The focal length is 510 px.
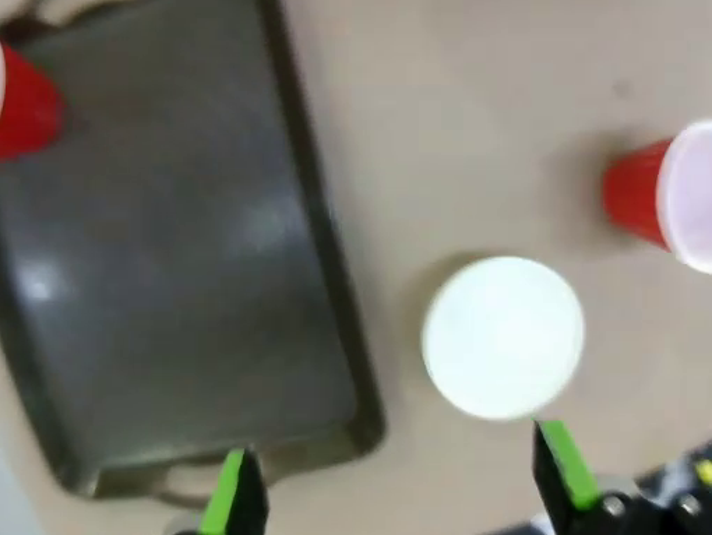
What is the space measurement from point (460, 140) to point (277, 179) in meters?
0.13

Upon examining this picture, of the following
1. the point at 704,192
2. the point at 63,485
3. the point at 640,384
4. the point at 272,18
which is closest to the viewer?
the point at 704,192

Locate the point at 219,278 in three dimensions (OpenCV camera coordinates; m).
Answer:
(-0.097, 0.008, 0.353)

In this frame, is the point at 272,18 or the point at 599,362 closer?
the point at 272,18

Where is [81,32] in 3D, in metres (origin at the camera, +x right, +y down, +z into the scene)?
(-0.210, -0.175, 0.316)

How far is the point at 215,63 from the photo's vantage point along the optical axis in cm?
32.9

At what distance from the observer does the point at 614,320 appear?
0.38m

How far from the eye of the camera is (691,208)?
268mm

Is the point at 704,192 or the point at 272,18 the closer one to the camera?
the point at 704,192

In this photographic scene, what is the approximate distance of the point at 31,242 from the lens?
34.1 centimetres

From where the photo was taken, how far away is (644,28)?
1.135 feet

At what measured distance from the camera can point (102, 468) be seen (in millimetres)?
376

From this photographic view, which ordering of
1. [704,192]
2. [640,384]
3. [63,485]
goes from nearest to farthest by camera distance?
[704,192] → [63,485] → [640,384]

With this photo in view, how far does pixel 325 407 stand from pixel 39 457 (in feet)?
0.89

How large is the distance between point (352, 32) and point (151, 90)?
150 mm

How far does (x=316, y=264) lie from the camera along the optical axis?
0.36m

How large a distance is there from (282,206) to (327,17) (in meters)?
0.14

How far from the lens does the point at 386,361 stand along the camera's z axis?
0.38m

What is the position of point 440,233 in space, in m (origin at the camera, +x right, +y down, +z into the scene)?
(0.061, -0.024, 0.363)

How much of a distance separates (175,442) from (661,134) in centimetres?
47.3

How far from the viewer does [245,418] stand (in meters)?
0.37

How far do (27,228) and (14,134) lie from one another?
100 millimetres

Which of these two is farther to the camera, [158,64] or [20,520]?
[20,520]
